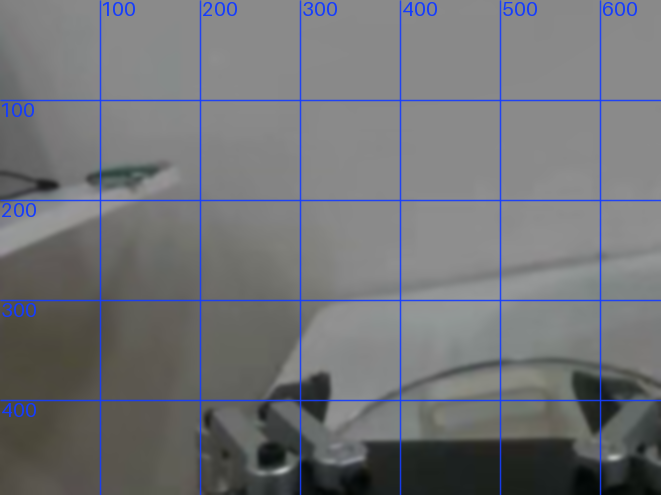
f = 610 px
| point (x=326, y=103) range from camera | 70 cm |
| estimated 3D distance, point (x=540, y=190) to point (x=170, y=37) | 46 cm |
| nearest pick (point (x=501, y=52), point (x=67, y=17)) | point (x=501, y=52) |
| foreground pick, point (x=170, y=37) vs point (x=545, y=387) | point (x=545, y=387) |
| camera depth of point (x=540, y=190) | 68 cm |
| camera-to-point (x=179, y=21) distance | 72 cm |
